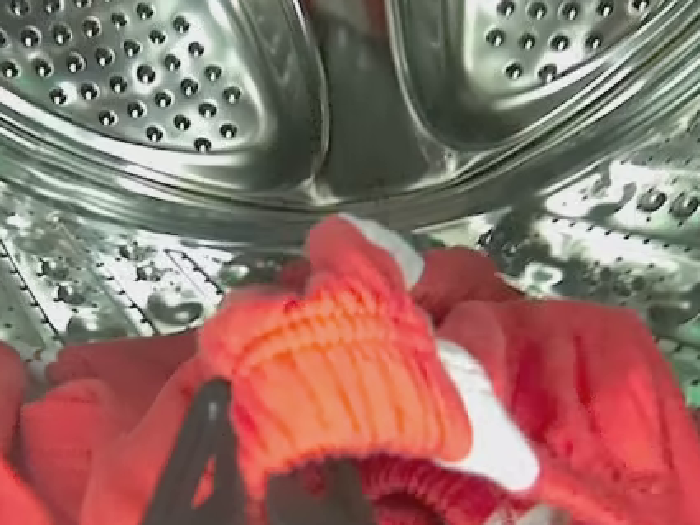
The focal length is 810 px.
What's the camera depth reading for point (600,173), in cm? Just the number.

39.4

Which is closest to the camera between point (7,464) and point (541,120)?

point (7,464)

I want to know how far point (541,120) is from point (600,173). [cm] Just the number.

4.1

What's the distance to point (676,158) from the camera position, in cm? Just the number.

36.9

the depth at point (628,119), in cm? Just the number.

39.7

